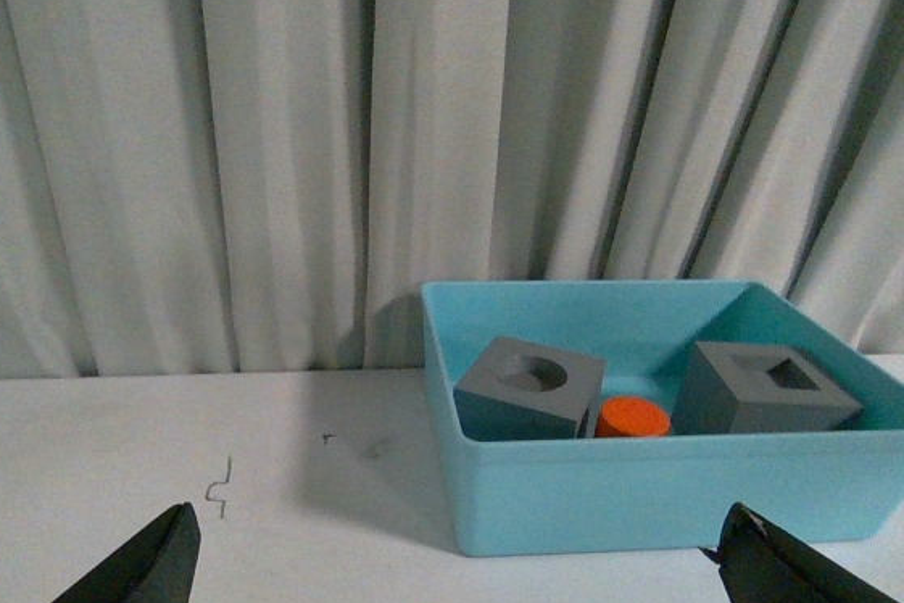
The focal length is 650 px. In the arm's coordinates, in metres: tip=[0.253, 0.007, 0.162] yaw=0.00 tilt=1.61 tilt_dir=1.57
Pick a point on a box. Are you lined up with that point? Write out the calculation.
Box: at (630, 495)
Spot straight below the gripper: below the image
Error right in the image: about 0.151 m
Error up in the image: about 0.241 m
Image right, in the arm's axes = (cos(yaw), sin(yaw)) = (cos(0.00), sin(0.00)) = (1.000, 0.000)
Image up, in the arm's axes = (-sin(yaw), cos(yaw)) = (0.000, 1.000)
Move = error right * image right + error up * image up = 0.151 * (1.000, 0.000) + 0.241 * (0.000, 1.000) = (0.151, 0.241) m
Target = tip + move = (0.253, 0.007) + (0.151, 0.241) = (0.404, 0.248) m
Distance to move = sqrt(0.151^2 + 0.241^2) = 0.284 m
Lined up (within 0.02 m)? 0.284 >= 0.02, so no
